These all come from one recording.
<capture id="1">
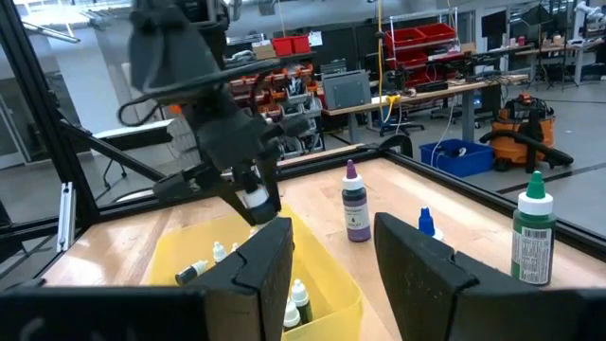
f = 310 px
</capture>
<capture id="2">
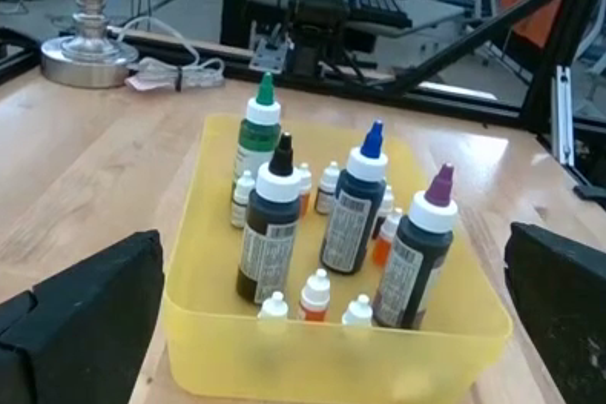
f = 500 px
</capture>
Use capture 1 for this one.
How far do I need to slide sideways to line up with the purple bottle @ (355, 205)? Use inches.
With respect to the gripper tips, the lateral displacement of the purple bottle @ (355, 205) is 2.4 inches to the right.
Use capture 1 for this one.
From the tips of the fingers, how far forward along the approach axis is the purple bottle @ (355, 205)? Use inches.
Counting only the direction the gripper points, the purple bottle @ (355, 205) is ahead of the jaw tips by 11.4 inches.
